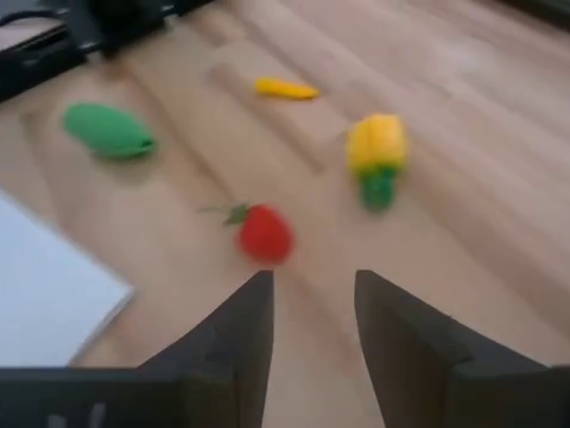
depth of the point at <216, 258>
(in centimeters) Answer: roughly 30.8 centimeters
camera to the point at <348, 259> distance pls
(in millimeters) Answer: roughly 294 millimeters
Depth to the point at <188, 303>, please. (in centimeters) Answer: roughly 29.0 centimeters
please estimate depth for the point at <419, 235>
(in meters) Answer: roughly 0.298 meters
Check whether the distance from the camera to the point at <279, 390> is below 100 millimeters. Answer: no
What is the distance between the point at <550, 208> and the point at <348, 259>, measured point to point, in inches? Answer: roughly 6.4 inches
